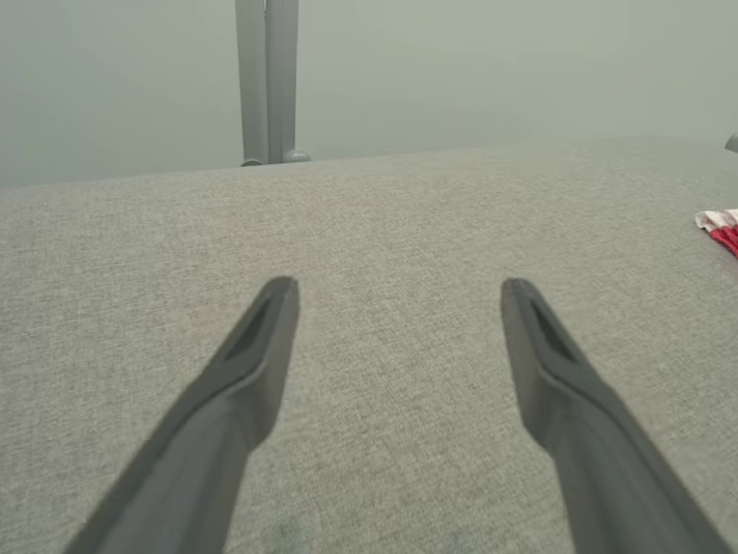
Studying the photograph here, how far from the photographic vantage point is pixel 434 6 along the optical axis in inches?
24.00

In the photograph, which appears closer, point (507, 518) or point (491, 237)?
point (507, 518)

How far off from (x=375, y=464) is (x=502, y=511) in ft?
0.138

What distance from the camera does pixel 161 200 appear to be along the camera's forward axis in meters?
0.281

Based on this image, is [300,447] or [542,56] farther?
[542,56]

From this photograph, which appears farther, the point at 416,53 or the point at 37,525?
the point at 416,53

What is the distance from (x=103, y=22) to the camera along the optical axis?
469 mm

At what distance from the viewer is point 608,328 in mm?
234

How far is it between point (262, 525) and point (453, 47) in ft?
2.103

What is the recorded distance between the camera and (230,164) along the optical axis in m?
0.599

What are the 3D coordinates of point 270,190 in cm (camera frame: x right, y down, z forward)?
(-6.0, -5.3, 30.8)

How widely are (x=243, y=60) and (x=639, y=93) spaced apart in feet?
2.019

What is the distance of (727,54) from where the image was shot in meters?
0.768

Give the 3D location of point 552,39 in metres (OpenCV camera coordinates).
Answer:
(0.261, -0.336, 0.694)

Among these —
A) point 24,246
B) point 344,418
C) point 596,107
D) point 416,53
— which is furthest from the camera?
point 596,107

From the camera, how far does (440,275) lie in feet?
0.834

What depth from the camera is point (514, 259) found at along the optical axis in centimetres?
27.2

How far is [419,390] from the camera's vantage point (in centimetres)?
19.2

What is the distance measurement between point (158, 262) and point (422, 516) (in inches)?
6.34

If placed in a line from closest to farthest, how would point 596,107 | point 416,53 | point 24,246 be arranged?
point 24,246 → point 416,53 → point 596,107

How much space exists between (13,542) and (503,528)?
0.138m

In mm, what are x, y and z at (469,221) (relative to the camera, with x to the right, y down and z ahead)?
(61, -34, 304)

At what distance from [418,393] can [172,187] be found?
196 mm
